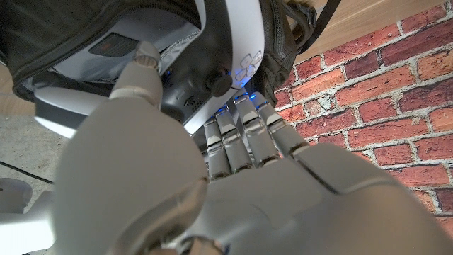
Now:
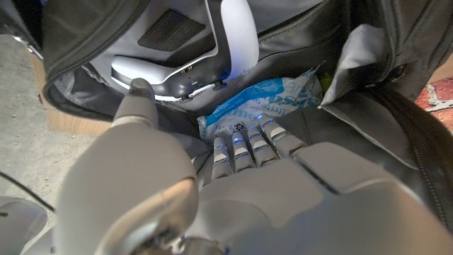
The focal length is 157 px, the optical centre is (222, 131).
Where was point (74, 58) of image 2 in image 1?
[41, 63]
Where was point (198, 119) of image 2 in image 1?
hidden
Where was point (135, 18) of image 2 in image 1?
[89, 41]
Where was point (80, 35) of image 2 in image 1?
[43, 48]
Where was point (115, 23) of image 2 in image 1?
[74, 43]
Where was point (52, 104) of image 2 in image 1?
[20, 96]
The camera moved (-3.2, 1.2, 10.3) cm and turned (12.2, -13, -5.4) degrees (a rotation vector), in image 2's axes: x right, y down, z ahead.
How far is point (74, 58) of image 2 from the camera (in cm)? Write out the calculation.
In image 1: (41, 63)
Lens distortion: small, but non-square pixels can throw off triangulation
Depth ≈ 13.0 cm
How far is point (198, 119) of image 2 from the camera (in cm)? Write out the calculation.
In image 1: hidden, so can't triangulate
Depth ≈ 31.8 cm
